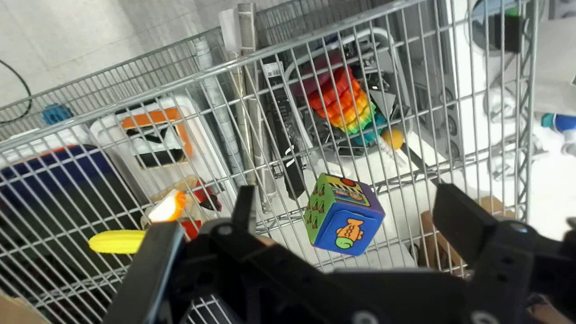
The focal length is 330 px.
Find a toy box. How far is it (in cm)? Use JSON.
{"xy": [344, 212], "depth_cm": 39.0}
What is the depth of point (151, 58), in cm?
103.3
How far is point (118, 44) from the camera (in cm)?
105.8
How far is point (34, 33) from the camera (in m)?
1.033
